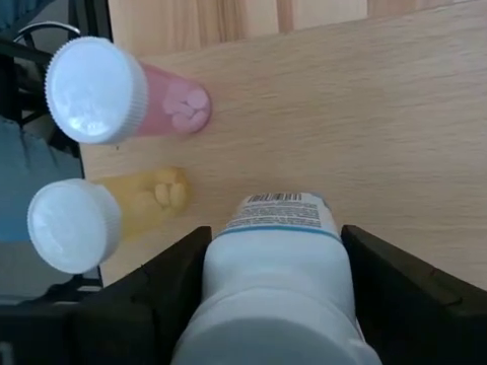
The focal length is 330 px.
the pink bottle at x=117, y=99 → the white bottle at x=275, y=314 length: 6 cm
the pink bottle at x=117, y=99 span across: 2 cm
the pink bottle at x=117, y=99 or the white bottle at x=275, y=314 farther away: The pink bottle
